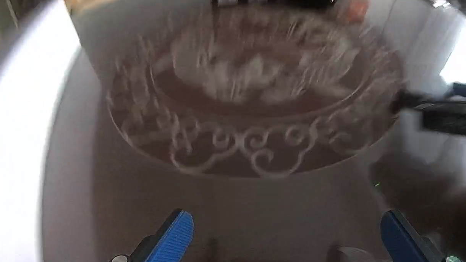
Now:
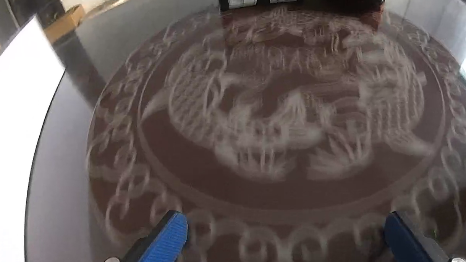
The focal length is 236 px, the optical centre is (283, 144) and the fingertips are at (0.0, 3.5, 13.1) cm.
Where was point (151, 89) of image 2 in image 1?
[160, 53]
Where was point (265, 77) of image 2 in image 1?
[239, 48]
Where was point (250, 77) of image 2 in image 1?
[229, 48]
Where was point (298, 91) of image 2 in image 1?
[259, 55]
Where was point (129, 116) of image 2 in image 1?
[143, 68]
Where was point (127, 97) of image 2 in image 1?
[140, 58]
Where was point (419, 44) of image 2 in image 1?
[360, 31]
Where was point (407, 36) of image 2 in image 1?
[352, 25]
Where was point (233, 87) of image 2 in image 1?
[217, 53]
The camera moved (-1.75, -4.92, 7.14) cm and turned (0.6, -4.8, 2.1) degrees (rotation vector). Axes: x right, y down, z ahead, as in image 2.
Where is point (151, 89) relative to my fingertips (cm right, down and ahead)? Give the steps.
In image 1: (160, 53)
Lens distortion: too large to triangulate
Estimated depth ≈ 15.9 cm
Right of the camera ≈ -10.2 cm
Down from the camera ≈ -4.3 cm
From the fingertips = (right, down, depth) - fingertips = (-10.2, -4.3, 15.9) - (0.0, 3.5, 13.1) = (-10.2, -7.8, 2.8) cm
If I closed now, would that point be between the fingertips? no
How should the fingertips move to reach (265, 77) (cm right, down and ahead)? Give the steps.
In image 1: (239, 48)
Lens distortion: too large to triangulate
Estimated depth ≈ 16.0 cm
Right of the camera ≈ -1.3 cm
Down from the camera ≈ -4.7 cm
From the fingertips = (right, down, depth) - fingertips = (-1.3, -4.7, 16.0) - (0.0, 3.5, 13.1) = (-1.3, -8.2, 2.9) cm
If I closed now, would that point be between the fingertips? no
